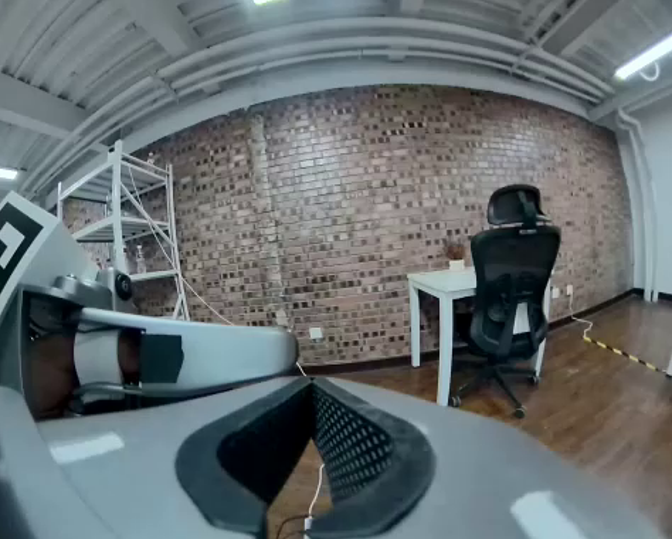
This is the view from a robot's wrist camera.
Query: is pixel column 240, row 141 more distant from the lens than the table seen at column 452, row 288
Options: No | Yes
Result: Yes
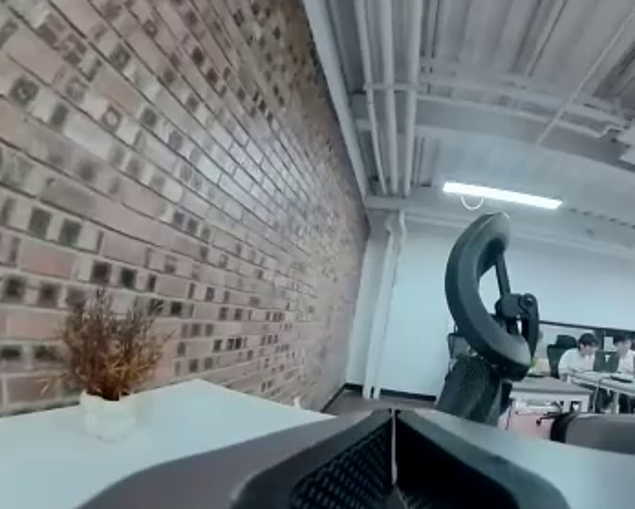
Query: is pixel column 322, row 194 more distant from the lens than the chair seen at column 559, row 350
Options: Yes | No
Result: No
